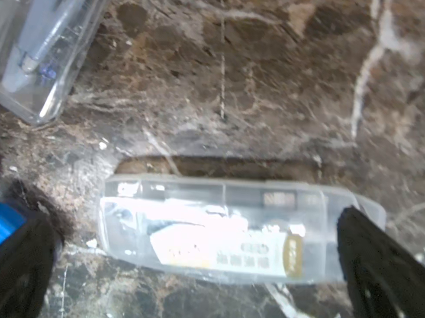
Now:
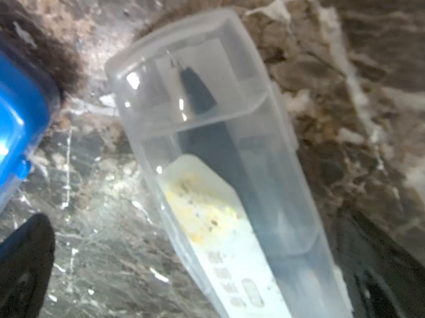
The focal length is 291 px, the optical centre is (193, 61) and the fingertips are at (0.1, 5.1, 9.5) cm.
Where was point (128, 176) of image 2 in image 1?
[104, 294]
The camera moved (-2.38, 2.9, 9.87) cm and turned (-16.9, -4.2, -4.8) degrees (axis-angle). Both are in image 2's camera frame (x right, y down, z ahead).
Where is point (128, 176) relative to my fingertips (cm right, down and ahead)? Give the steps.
Match in image 1: (104, 294)
Lens distortion: small
With the camera's turn undone = (104, 294) rotated by (16.9, 4.2, 4.8) degrees = (126, 169)
Shift in y = 169 − 176 = -7 px, too small to triangulate
Depth ≈ 11.4 cm
Right of the camera ≈ -2.5 cm
Down from the camera ≈ 4.2 cm
Offset = (right, down, depth) − fingertips = (-2.5, 4.2, 11.4) − (0.1, 5.1, 9.5) = (-2.6, -0.9, 1.9) cm
Between the fingers? no
